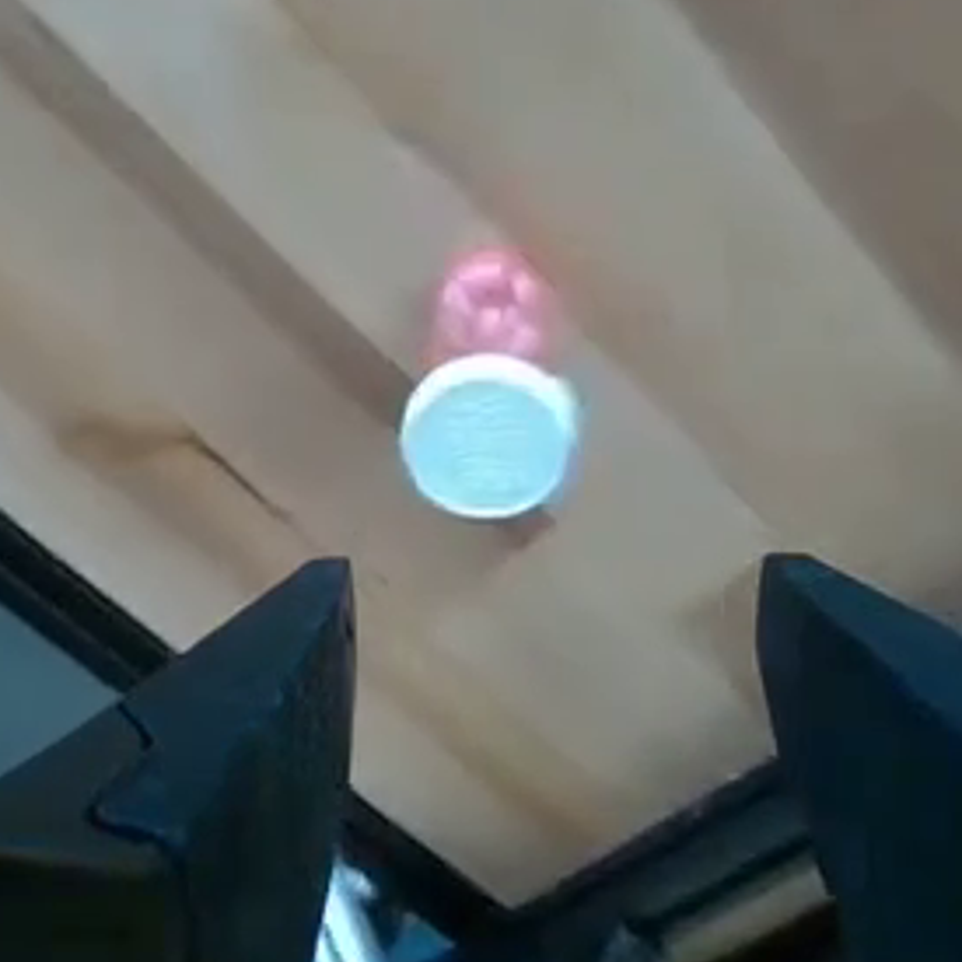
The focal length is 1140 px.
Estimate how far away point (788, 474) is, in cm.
25.7
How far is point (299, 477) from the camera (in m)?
0.260
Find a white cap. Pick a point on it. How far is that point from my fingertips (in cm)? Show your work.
Where the fingertips would meet: at (577, 599), depth ~ 10.9 cm
White cap: at (487, 435), depth ~ 18.3 cm
Forward = object depth - fingertip depth = 18.3 - 10.9 = 7.4 cm
Right of the fingertips ~ -0.7 cm
Down from the fingertips ~ -1.4 cm
Straight-line distance = sqrt(forward**2 + right**2 + down**2) = sqrt(7.4**2 + (-0.7)**2 + (-1.4)**2) = 7.6 cm
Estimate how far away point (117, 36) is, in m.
0.214
